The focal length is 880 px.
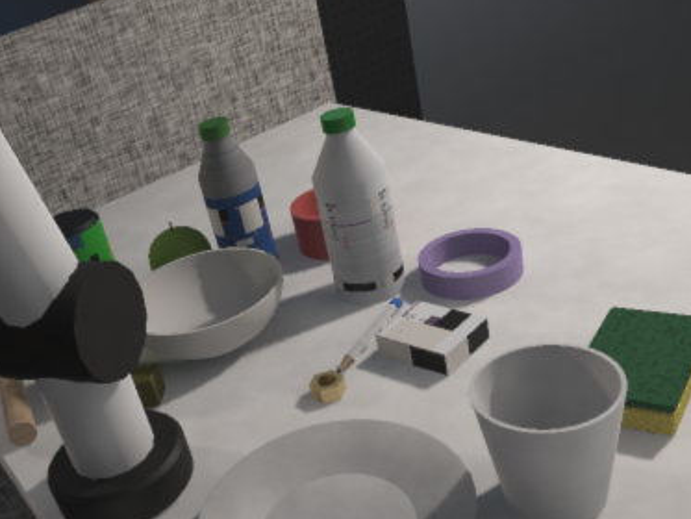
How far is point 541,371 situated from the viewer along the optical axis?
585mm

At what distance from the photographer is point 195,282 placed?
35.10 inches

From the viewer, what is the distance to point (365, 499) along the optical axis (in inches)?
23.67

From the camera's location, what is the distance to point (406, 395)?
0.70 meters

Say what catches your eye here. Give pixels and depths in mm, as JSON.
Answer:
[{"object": "sponge", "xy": [656, 362], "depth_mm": 644}, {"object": "cup", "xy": [551, 397], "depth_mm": 590}, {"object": "pencil", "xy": [371, 334], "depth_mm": 779}, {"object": "nut", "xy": [326, 386], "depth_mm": 712}]

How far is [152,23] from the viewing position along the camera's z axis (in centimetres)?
120.8

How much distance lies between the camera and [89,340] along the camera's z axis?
1.830 ft

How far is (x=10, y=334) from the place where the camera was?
56.3 centimetres

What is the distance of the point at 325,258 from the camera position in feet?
3.09

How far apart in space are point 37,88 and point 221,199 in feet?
1.34

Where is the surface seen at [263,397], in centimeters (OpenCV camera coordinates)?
(-6.9, 11.7, 73.9)

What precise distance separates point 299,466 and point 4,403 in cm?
30.5

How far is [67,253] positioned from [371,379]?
28.5 centimetres

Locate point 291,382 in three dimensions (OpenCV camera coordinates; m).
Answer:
(-0.046, 0.106, 0.751)
